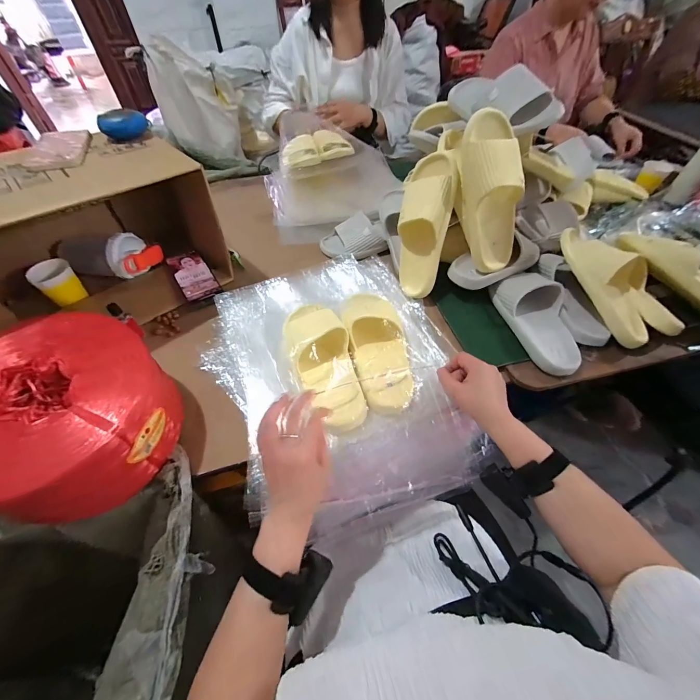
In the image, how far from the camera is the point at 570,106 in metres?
1.37

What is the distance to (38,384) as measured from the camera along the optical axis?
0.44m

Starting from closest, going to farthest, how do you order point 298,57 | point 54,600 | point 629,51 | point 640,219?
point 54,600
point 640,219
point 298,57
point 629,51

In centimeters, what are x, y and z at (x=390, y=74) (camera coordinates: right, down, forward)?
(14.8, -99.7, 113.8)

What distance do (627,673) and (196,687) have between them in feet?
1.22

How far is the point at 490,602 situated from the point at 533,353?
0.39 meters

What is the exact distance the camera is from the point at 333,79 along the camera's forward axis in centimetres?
108.5

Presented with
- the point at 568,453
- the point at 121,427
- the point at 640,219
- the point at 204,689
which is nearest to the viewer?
the point at 204,689

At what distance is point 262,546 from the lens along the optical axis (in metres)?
0.34

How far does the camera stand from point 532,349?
572mm

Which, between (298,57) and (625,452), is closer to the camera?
(298,57)

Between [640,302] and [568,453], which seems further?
[568,453]

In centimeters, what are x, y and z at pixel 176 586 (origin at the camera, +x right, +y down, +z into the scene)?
(-22.1, 30.1, 40.0)

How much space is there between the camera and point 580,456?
4.389 feet

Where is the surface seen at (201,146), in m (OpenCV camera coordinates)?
(-1.039, -1.425, 2.201)

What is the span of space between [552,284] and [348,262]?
409 millimetres

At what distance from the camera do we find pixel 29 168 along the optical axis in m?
0.51

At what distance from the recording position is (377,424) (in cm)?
47.9

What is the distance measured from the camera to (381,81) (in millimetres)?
1134

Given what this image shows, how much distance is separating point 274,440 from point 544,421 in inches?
57.23

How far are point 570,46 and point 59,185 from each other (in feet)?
5.62

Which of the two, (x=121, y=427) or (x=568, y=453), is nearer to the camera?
(x=121, y=427)

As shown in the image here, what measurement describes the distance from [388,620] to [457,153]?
2.332 feet
